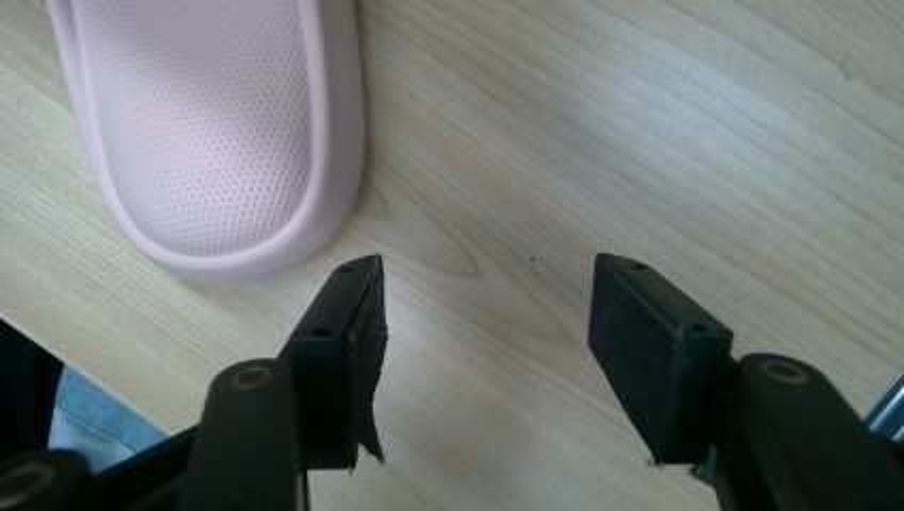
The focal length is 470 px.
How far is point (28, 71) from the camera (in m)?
0.171
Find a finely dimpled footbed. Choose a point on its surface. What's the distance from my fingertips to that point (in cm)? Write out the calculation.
Where the fingertips would meet: pixel (487, 282), depth: about 11.2 cm
Finely dimpled footbed: pixel (190, 77), depth: about 13.7 cm
Forward = object depth - fingertip depth = 13.7 - 11.2 = 2.5 cm
Right of the fingertips: about -8.6 cm
Down from the fingertips: about -5.9 cm
Total distance = sqrt(forward^2 + right^2 + down^2) = sqrt(2.5^2 + (-8.6)^2 + (-5.9)^2) = 10.7 cm
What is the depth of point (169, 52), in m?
0.137
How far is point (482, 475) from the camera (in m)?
0.171
